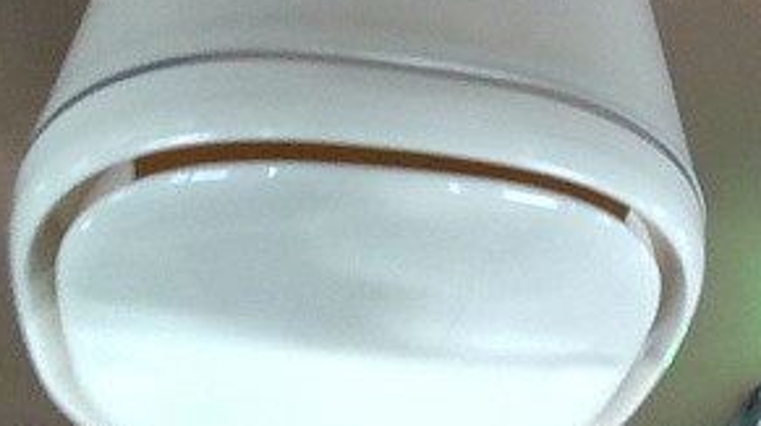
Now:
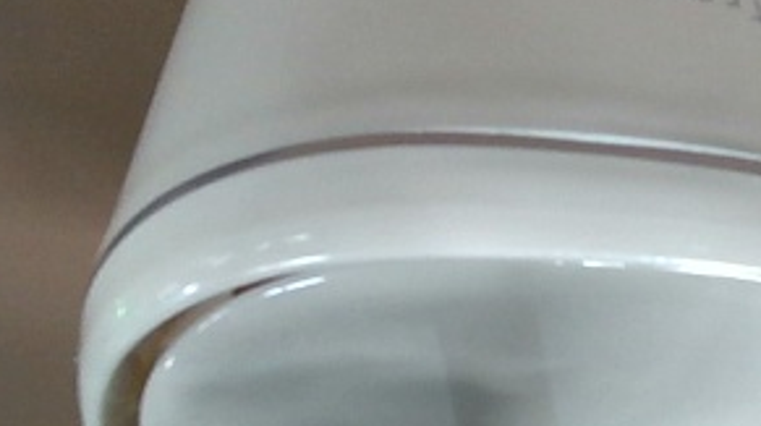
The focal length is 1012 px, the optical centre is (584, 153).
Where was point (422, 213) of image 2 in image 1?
[277, 109]
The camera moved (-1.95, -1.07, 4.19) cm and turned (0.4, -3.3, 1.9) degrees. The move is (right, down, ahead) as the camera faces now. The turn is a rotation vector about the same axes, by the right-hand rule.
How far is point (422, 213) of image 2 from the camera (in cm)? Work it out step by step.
Match in image 1: (277, 109)
Lens distortion: small
Corrected for the turn = (277, 109) rotated by (-0.4, 3.3, -1.9) degrees = (339, 126)
Shift in y = 126 − 213 = -87 px
Pixels from centre = 126 − 153 = -27 px
Depth = (focal length × move down − pixels from centre × move ahead) ÷ shift = (1012 × (-1.07) − (-27) × 4.19) ÷ (-87) = (-1082.84 − (-113.13)) ÷ (-87) = -969.71 ÷ (-87) = 11.1 cm
